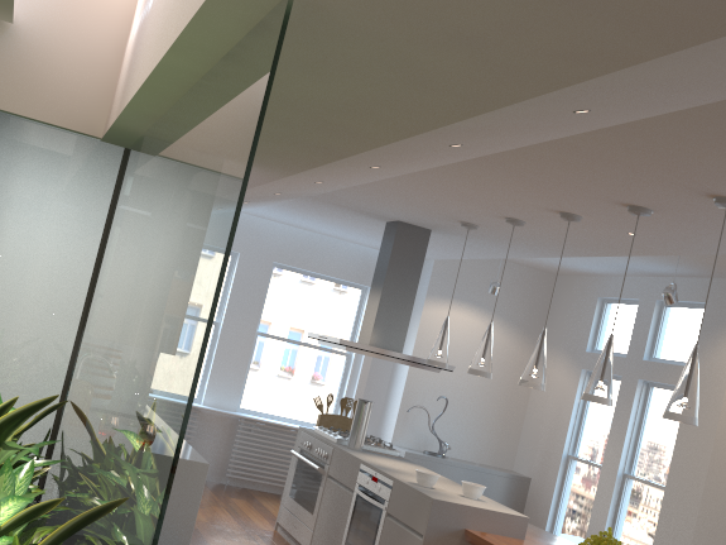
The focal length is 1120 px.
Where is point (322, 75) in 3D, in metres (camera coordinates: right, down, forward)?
(-0.12, -0.58, 3.29)

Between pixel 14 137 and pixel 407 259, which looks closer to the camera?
pixel 14 137

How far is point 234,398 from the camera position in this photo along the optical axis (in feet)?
34.9

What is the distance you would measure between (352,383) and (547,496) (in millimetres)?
2188

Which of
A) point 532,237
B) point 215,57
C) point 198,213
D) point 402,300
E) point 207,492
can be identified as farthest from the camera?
point 207,492

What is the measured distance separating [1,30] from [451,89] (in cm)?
342

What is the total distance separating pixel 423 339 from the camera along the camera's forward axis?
1065cm

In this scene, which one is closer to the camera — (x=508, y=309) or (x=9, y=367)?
(x=9, y=367)

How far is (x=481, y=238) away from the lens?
8184 millimetres

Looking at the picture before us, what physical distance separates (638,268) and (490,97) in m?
6.37

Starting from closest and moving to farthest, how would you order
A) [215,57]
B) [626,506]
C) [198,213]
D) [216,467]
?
[198,213], [215,57], [626,506], [216,467]

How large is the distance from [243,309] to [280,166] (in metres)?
5.51

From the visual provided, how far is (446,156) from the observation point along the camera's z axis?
4998 millimetres

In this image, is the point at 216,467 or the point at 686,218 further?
the point at 216,467

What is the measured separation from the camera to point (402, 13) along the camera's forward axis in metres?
2.52

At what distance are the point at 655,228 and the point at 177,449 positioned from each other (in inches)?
160

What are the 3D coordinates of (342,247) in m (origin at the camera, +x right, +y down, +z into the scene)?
(-0.20, -0.25, 10.97)

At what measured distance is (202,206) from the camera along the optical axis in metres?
3.01

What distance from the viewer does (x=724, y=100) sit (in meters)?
3.44

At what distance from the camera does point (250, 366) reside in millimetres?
10800

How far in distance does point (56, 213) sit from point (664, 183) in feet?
10.1

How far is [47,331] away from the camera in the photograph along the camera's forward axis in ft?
19.3

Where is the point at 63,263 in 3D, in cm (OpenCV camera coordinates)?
(-156, -5, 589)
